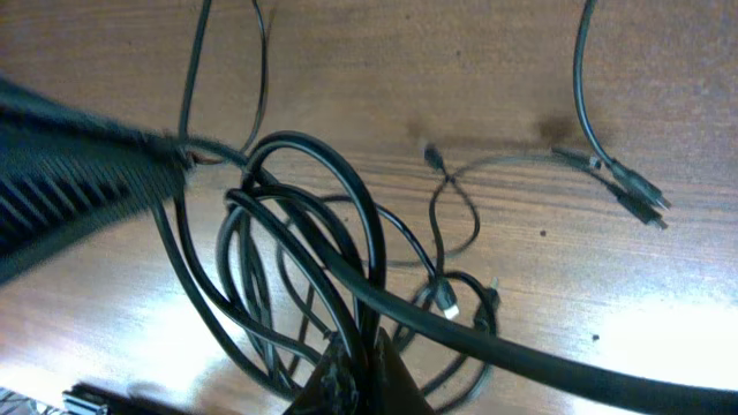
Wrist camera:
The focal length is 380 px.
What's the camera's distance to the spot at (x=650, y=160)?
(A) 56.9 centimeters
(B) 26.2 centimeters
-> B
What's the camera's distance to the spot at (x=459, y=286)?
(A) 32.8 centimeters
(B) 146.6 centimeters
(C) 15.5 centimeters
(D) 69.3 centimeters
-> A
What's the camera's distance to the spot at (x=465, y=105)?
(A) 13.3 centimeters
(B) 30.0 centimeters
(C) 20.0 centimeters
-> B
What's the camera's distance to the spot at (x=514, y=203)?
(A) 30.0 centimeters
(B) 51.6 centimeters
-> A
What's the camera's distance to the spot at (x=120, y=51)?
(A) 41.6 centimeters
(B) 81.6 centimeters
(C) 160.1 centimeters
-> A
What's the camera's distance to the spot at (x=506, y=70)?
(A) 28.5 centimeters
(B) 14.0 centimeters
(C) 6.8 centimeters
(D) 3.4 centimeters
-> A
